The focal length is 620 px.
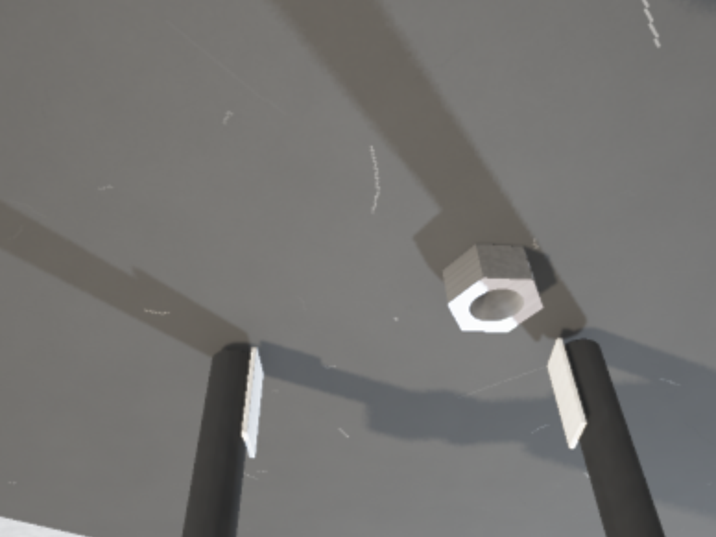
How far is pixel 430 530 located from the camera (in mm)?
237

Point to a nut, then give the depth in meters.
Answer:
(491, 274), 0.112 meters

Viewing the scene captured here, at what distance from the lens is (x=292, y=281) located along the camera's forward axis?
12.3cm

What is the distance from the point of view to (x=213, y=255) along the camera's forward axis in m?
0.116

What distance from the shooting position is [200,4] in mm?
79

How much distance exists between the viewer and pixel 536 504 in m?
0.222

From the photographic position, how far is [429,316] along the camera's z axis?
133 mm

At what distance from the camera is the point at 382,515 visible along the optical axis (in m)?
0.223

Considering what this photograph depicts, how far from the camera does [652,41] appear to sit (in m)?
0.086
